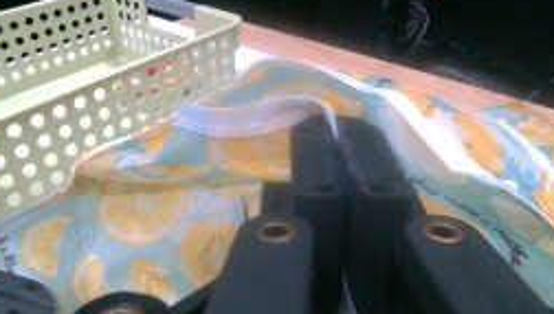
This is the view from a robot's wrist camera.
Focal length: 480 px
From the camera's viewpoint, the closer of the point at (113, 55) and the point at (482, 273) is the point at (482, 273).
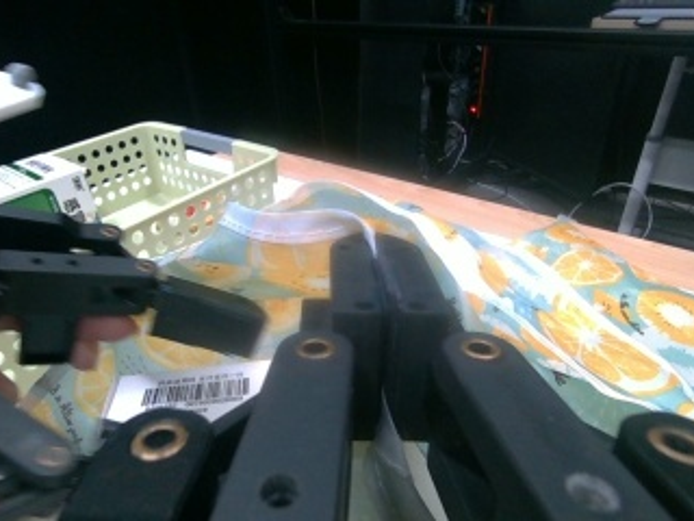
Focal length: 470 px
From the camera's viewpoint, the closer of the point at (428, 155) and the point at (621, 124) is the point at (621, 124).
